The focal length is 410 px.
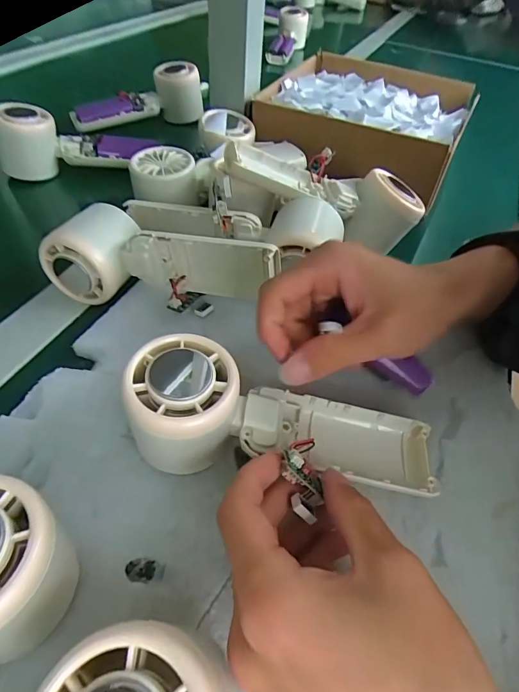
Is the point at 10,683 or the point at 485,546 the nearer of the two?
the point at 10,683

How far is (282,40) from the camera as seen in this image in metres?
0.765

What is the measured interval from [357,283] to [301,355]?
46mm

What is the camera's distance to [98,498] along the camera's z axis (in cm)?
21.0

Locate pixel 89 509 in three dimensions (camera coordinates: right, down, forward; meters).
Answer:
(-0.085, 0.082, 0.207)

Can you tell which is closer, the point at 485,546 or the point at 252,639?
the point at 252,639

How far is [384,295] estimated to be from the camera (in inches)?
8.00

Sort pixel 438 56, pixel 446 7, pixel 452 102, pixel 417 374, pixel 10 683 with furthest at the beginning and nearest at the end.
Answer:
pixel 446 7 > pixel 438 56 > pixel 452 102 > pixel 417 374 > pixel 10 683

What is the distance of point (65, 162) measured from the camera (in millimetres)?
426

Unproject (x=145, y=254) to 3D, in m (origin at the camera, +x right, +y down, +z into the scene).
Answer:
(-0.077, -0.062, 0.280)

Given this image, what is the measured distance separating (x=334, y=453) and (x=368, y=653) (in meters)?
0.124

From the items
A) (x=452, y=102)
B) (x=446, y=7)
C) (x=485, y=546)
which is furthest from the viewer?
(x=446, y=7)

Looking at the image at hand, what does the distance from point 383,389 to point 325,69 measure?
0.444 meters

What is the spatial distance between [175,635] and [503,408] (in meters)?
0.231

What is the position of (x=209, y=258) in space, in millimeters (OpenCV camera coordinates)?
(-35, -62, 294)

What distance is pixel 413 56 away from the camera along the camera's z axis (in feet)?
2.920

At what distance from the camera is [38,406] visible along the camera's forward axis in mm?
237

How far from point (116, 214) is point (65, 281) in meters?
0.061

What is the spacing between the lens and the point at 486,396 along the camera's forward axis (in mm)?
266

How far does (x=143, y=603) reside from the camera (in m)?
0.181

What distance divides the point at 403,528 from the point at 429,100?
45.3 centimetres

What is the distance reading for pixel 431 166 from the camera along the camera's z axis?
38.2 centimetres

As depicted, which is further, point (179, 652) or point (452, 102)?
point (452, 102)
